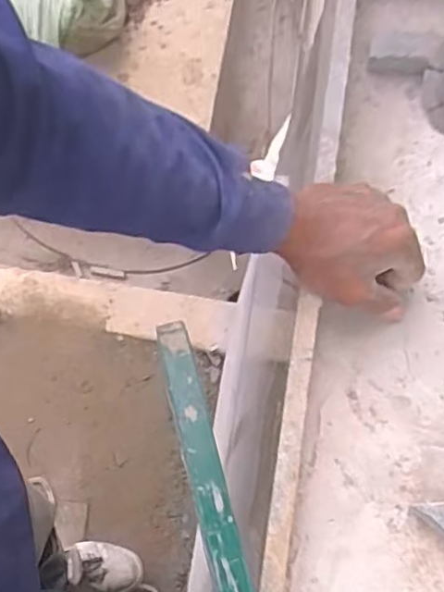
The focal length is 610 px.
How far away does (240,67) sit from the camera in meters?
1.989

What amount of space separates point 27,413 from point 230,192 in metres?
1.087

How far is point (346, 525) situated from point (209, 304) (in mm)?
1069

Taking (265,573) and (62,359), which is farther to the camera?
(62,359)

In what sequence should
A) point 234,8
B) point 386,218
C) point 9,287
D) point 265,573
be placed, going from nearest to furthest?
point 265,573 < point 386,218 < point 9,287 < point 234,8

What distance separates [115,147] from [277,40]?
1.898 m

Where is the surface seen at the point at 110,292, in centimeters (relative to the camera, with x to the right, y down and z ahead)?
(-27.5, -0.5, 151.9)

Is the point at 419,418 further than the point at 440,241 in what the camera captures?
No

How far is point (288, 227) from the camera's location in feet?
1.582

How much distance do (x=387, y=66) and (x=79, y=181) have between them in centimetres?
36.1

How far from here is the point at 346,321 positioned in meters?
0.531

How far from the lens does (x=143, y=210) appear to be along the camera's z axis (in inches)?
17.09

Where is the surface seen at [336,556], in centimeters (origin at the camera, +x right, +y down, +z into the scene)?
(8.9, 20.0, 45.8)

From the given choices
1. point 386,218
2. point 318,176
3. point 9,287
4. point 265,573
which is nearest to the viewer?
point 265,573

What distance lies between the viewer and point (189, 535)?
135.1 centimetres

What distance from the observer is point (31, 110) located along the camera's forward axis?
1.194 ft

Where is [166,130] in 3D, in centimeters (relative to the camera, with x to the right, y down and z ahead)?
(-3.6, -9.8, 40.4)

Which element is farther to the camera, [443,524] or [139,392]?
[139,392]

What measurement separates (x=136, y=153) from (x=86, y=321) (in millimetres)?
1139

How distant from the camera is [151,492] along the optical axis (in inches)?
51.90

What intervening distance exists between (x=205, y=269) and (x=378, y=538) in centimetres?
139.2

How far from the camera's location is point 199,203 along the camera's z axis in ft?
1.448

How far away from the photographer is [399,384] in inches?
20.58
